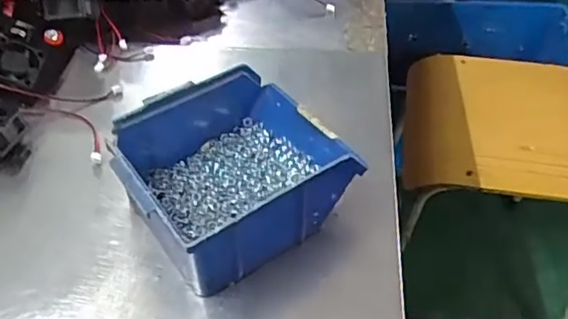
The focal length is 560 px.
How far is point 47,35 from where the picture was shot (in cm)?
52.0

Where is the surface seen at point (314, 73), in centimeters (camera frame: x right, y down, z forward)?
(2.8, -8.0, 51.9)

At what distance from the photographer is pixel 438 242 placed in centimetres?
109.1

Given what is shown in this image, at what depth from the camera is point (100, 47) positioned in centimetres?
53.9

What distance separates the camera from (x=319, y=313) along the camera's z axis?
35.5 cm

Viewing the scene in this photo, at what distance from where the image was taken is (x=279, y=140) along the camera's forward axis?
425 millimetres

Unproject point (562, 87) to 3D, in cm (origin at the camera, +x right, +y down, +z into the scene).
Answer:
(50.6, -13.1, 102.2)

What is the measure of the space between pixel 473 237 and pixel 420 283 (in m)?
0.144

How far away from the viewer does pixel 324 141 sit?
0.400 metres

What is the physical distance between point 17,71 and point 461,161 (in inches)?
33.49

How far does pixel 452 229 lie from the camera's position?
1072 mm

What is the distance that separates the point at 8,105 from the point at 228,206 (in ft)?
0.700

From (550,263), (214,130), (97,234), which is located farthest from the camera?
(550,263)

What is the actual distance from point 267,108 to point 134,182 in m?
0.139

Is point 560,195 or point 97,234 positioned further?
point 560,195

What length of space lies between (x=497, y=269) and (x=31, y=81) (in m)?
0.941

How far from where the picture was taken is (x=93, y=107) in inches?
19.00

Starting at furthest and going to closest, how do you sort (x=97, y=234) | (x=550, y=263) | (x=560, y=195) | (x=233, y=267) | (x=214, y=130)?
(x=550, y=263) > (x=560, y=195) > (x=214, y=130) > (x=97, y=234) > (x=233, y=267)

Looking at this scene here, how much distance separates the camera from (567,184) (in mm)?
863

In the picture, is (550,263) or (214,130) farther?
(550,263)

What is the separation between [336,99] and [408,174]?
2.265 feet

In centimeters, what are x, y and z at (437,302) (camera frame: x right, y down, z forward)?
(31.4, 29.3, 114.9)

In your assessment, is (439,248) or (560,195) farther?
(439,248)
